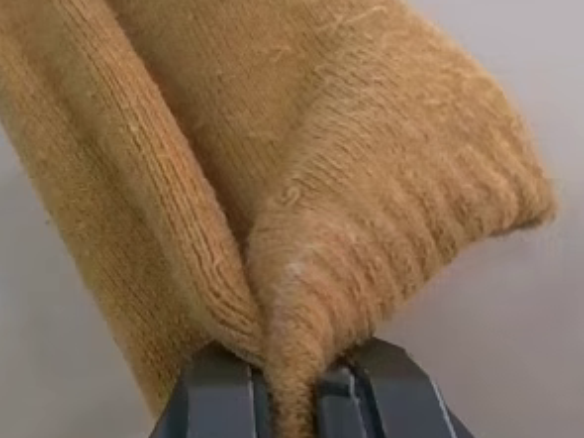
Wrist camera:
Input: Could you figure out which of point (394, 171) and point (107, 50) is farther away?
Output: point (107, 50)
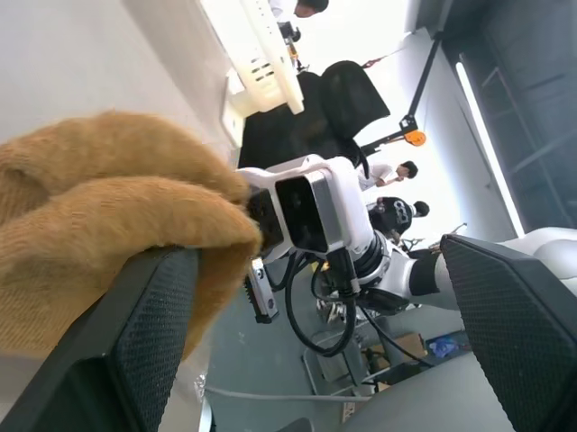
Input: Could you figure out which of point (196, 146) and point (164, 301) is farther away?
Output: point (196, 146)
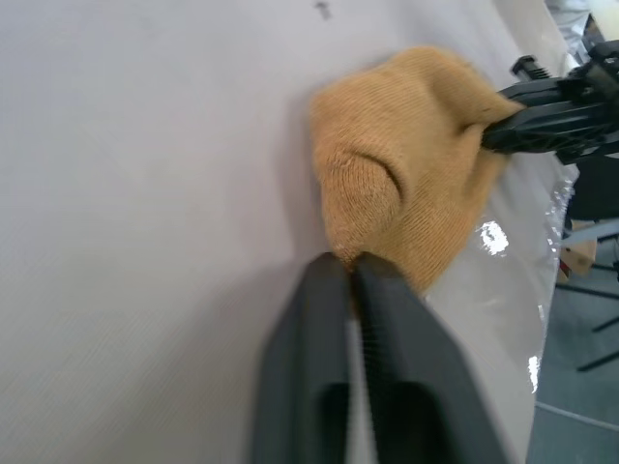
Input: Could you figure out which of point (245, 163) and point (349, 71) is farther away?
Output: point (349, 71)
